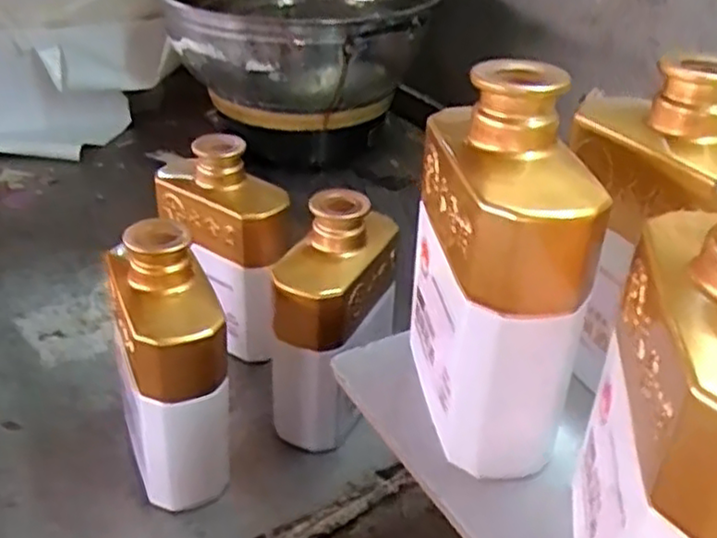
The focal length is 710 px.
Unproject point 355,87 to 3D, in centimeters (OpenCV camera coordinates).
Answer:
(-0.3, -19.2, 75.2)

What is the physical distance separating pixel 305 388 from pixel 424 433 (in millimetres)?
162

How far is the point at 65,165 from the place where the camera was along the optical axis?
800 millimetres

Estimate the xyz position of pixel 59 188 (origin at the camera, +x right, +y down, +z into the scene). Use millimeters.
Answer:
(-346, -93, 822)

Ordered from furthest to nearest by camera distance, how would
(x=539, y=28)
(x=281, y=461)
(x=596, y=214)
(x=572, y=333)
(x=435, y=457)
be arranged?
(x=539, y=28) → (x=281, y=461) → (x=435, y=457) → (x=572, y=333) → (x=596, y=214)

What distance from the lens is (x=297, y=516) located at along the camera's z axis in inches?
17.37

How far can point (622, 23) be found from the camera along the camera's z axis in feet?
2.281

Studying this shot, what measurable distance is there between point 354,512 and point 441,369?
17.0cm

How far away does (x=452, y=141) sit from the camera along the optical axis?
30.6 cm

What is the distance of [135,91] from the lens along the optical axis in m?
0.856

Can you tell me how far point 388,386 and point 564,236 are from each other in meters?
0.147

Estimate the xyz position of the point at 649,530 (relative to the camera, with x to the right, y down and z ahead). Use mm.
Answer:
(81, 73, 199)

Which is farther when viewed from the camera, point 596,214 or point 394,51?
point 394,51

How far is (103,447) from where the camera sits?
49.0cm

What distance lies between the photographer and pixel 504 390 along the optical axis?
0.288m

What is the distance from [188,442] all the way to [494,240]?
10.13 inches

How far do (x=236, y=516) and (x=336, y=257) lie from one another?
6.78 inches

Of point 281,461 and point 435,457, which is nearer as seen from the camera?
point 435,457

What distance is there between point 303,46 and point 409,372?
0.412 metres

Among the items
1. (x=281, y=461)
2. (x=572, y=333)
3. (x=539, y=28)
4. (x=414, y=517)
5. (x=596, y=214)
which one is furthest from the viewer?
(x=539, y=28)

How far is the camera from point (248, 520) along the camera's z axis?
0.439 metres

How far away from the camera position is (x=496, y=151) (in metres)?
0.279

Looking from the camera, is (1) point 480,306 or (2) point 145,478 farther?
(2) point 145,478
